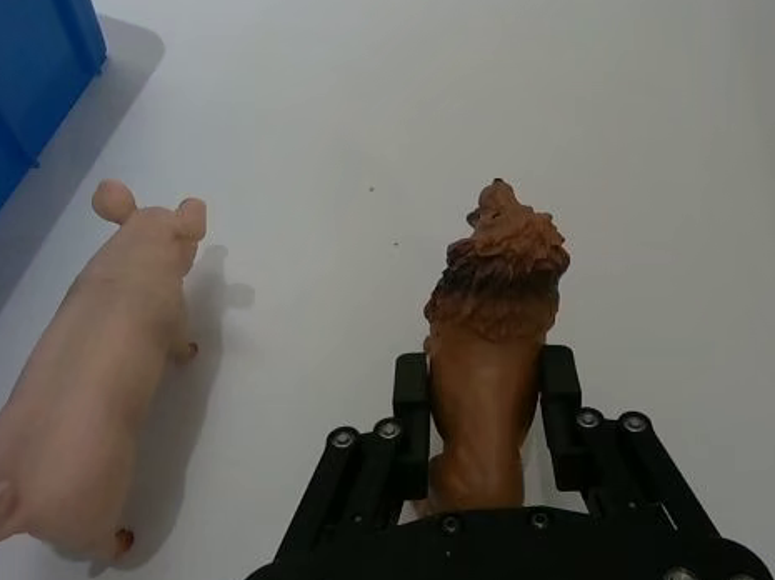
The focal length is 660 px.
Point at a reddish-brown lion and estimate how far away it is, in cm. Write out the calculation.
Location: (494, 339)
Edge pixels: (427, 338), (537, 360)
Size in pixels = √((537 - 427)² + (360 - 338)²) = 112 px
Real size ≈ 2.8 cm
Distance from the camera = focal length × real size / size in pixels = 660 × 2.8 / 112 = 16.5 cm
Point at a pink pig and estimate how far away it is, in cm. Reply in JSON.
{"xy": [87, 389], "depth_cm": 14.7}
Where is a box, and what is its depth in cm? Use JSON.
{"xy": [2, 24], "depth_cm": 19.5}
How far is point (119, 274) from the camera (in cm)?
16.5
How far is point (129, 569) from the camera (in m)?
0.170
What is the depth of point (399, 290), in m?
0.226
